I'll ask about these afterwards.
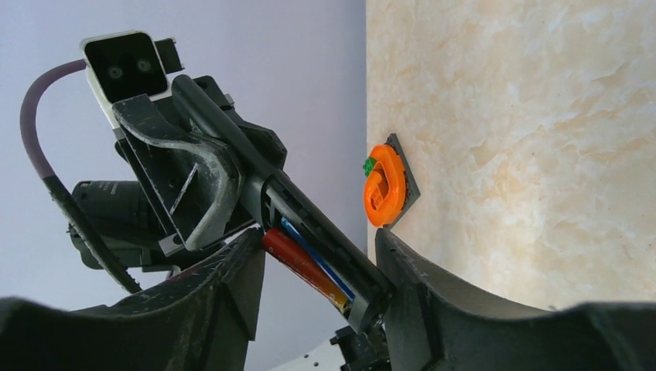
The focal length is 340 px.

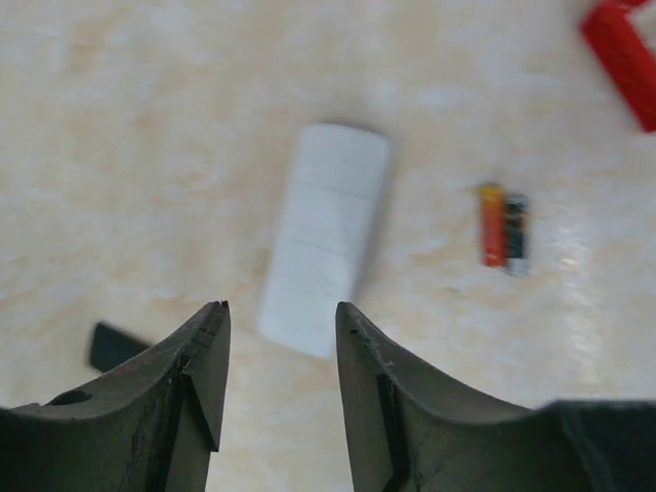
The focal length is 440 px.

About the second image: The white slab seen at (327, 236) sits 25.5cm from the camera.
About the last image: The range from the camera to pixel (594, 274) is 23.8cm.
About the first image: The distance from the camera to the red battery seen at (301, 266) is 12.7cm.
